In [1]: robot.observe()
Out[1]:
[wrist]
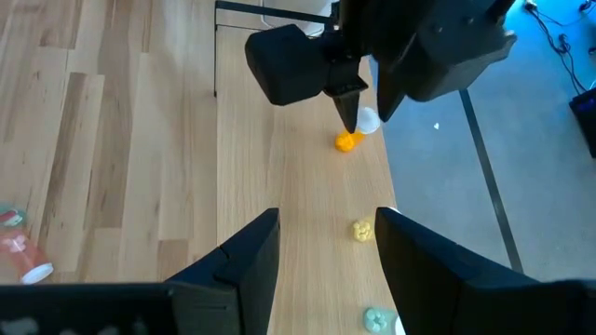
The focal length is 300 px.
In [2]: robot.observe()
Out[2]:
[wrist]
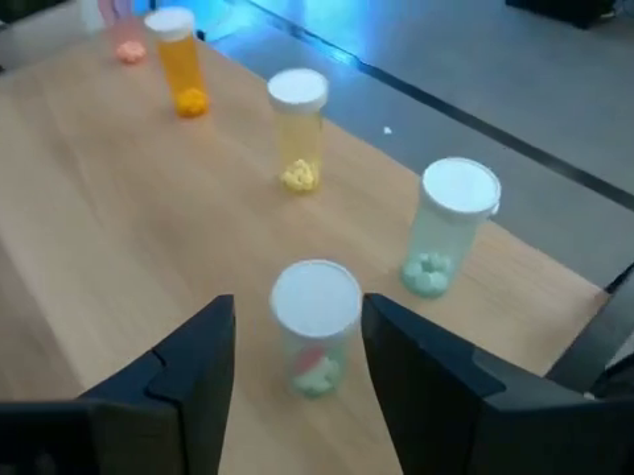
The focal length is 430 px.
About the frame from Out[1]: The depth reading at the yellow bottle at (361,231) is 31 centimetres.
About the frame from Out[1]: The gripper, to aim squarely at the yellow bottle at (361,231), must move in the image down.
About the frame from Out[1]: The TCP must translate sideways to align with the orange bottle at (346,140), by 4 centimetres right.
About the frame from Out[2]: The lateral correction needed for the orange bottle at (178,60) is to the left.
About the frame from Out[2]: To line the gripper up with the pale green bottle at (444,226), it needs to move 5 centimetres right.
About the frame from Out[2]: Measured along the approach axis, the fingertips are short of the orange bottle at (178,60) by 18 centimetres.
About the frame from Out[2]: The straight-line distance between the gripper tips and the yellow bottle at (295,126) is 11 centimetres.
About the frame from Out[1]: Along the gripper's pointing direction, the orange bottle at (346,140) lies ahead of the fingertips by 23 centimetres.
